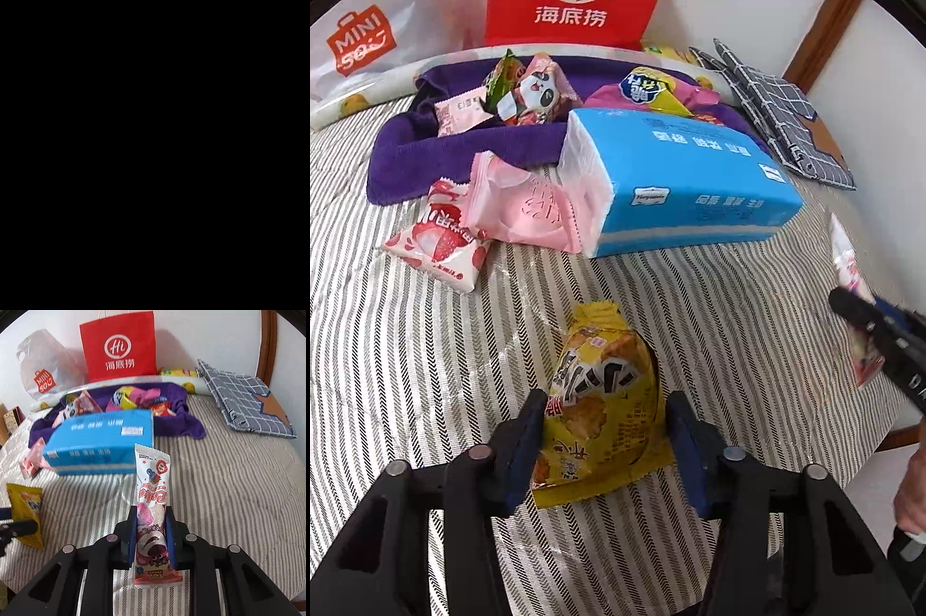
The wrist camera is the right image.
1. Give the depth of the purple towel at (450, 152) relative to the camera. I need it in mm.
148 millimeters
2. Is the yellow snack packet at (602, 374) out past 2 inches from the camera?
Yes
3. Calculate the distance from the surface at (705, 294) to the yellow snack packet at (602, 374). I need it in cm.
10.8 centimeters
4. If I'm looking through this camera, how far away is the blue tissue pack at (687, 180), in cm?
13.7 centimeters
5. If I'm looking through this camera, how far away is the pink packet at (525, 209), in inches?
5.6 inches
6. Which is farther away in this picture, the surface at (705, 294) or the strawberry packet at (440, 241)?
The surface at (705, 294)
